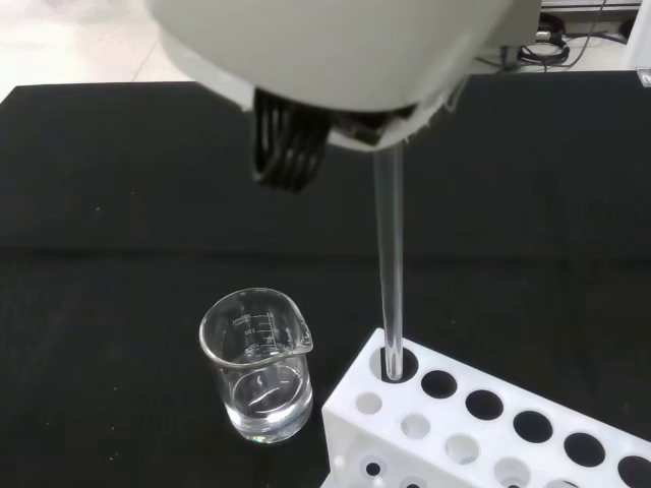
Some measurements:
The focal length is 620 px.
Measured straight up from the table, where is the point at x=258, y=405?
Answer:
2.0 inches.
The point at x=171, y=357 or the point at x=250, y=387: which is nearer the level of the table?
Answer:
The point at x=171, y=357.
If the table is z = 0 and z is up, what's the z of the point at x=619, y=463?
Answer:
3.5 inches.
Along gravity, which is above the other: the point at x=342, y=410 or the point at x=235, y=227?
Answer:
The point at x=342, y=410.
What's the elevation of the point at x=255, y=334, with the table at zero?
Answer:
2.1 inches.
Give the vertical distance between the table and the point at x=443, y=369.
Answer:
3.5 inches.
